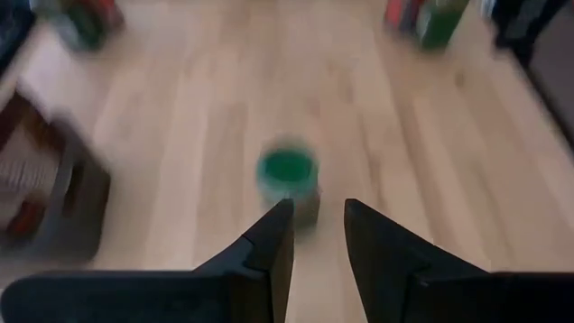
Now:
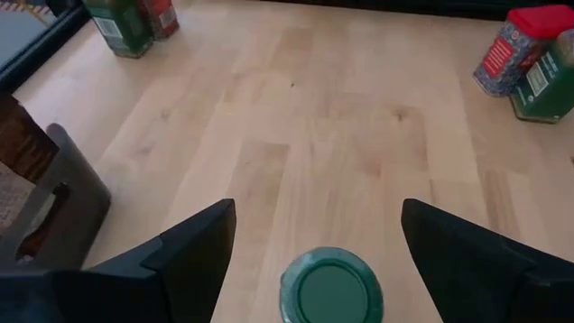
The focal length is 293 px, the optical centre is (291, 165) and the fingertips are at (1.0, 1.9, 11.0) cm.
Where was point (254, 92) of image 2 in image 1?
[208, 67]
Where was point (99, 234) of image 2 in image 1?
[108, 203]
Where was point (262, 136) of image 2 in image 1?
[223, 101]
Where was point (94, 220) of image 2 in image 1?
[102, 192]
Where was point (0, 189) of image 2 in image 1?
[33, 167]
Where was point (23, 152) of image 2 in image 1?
[41, 137]
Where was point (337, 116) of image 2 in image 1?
[282, 76]
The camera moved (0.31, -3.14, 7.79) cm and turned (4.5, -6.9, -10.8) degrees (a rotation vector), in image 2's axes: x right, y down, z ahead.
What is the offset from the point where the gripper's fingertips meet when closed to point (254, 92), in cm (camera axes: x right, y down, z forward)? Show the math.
Same point in image 1: (208, 67)
Lens distortion: small
With the camera's turn undone = (208, 67) rotated by (-4.5, 6.9, 10.8) degrees = (263, 84)
Parallax in x = 263 − 254 = 9 px, too small to triangulate
Depth by eye ≈ 35.0 cm
Right of the camera = (x − centre x) × depth / focal length = (254 − 291) × 35.0 / 293 = -4.4 cm
Down from the camera = (y − centre y) × depth / focal length = (92 − 165) × 35.0 / 293 = -8.7 cm
From the fingertips = (right, down, depth) − fingertips = (-4.4, -8.7, 35.0) − (1.0, 1.9, 11.0) = (-5.4, -10.6, 24.0) cm
Would closing now pinch that exact spot? no
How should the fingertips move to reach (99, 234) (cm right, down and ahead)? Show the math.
Same point in image 1: (108, 203)
Lens distortion: small
With the camera's turn undone = (108, 203) rotated by (-4.5, 6.9, 10.8) degrees = (147, 193)
Parallax in x = 147 − 99 = 48 px
Pixels from centre = 147 − 291 = -144 px
Depth = (focal length × move right − pixels from centre × move ahead) / parallax = (293 × 0.31 − (-144) × 7.79) / 48 = (90.83 − (-1121.76)) / 48 = 1212.59 / 48 = 25.3 cm
Right of the camera ≈ -16.8 cm
Down from the camera ≈ 6.0 cm
From the fingertips = (right, down, depth) − fingertips = (-16.8, 6.0, 25.3) − (1.0, 1.9, 11.0) = (-17.8, 4.1, 14.3) cm
Would closing now pinch that exact spot? no
